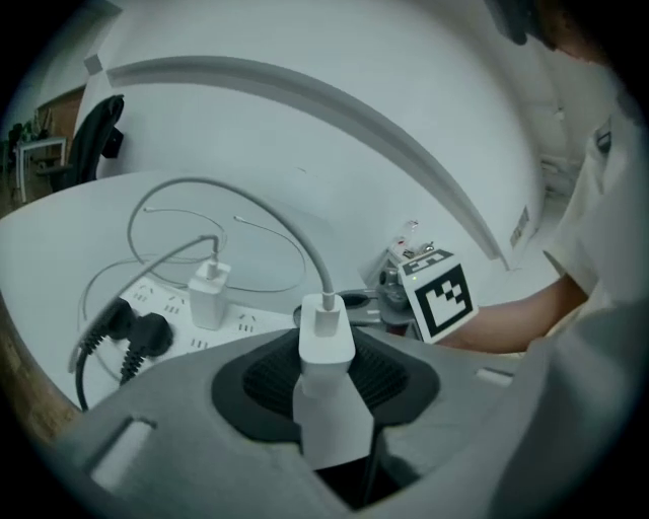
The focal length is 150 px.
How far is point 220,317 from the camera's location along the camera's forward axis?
13.8cm

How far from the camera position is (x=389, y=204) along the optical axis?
3.374 feet

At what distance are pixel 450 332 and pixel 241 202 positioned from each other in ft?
2.404

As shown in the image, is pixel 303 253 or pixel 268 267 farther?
pixel 303 253

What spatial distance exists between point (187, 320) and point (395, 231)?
4.140ft

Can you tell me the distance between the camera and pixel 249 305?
21.8 cm

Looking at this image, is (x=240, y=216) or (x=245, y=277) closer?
(x=245, y=277)

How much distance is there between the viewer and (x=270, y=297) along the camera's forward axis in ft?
0.824

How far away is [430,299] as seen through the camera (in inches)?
4.42

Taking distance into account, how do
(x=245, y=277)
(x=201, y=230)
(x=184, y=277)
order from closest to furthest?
(x=184, y=277)
(x=245, y=277)
(x=201, y=230)

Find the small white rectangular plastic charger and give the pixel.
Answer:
[328, 349]

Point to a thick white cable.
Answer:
(320, 273)

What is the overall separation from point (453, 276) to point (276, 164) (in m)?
1.039

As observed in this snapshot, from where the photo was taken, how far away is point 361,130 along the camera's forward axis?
2.601ft

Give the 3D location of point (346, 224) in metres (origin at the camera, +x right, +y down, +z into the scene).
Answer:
(0.168, -0.227, 1.072)

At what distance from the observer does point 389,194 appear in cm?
99.6

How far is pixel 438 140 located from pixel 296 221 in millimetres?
1041

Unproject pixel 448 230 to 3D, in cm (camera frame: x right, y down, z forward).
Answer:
(116.6, -23.6, 117.1)

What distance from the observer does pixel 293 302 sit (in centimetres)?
26.7
